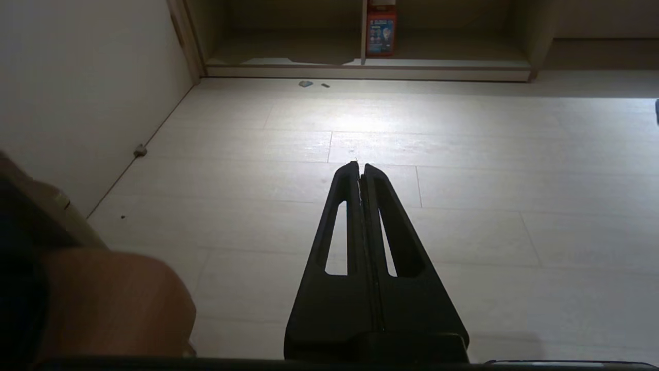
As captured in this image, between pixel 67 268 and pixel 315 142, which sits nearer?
pixel 67 268

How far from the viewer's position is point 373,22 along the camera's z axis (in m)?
1.55

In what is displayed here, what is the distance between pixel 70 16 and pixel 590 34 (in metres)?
2.44

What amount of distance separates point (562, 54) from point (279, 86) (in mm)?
1506

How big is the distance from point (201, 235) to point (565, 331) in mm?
968

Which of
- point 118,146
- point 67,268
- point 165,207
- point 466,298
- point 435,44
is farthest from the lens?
point 435,44

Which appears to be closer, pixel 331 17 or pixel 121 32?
pixel 121 32

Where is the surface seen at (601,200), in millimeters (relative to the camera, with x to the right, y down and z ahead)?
(844, 37, 1034)

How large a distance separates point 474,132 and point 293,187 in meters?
0.75

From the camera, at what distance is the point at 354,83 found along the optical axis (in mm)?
1606

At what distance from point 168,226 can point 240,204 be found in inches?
8.88

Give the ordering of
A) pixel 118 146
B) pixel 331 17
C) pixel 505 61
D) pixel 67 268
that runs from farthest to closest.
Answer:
1. pixel 331 17
2. pixel 505 61
3. pixel 118 146
4. pixel 67 268

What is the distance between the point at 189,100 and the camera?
1.54m

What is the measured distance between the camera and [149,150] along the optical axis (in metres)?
1.28

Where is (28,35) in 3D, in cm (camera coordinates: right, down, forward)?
(-77.6, -39.1, 84.7)

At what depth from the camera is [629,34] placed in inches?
73.44

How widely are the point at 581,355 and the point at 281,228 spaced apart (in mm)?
777

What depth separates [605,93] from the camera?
58.74 inches

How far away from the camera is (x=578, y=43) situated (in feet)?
6.10

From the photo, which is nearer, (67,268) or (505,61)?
(67,268)

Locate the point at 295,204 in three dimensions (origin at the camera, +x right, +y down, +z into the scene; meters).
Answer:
(-0.114, 0.049, 1.063)

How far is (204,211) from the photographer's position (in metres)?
1.06

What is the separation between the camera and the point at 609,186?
107.6 cm
